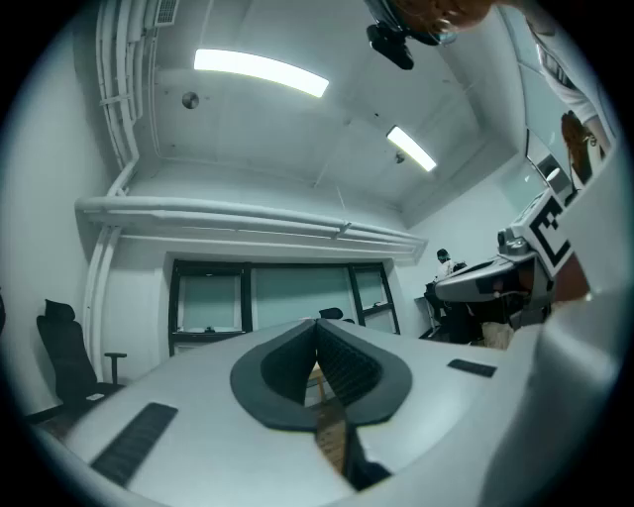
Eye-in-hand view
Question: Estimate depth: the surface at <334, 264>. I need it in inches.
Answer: 99.2 inches

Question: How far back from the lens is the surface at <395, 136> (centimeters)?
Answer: 151.1 centimeters

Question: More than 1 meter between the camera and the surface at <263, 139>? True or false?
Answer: true

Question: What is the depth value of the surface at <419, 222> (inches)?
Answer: 126.9 inches

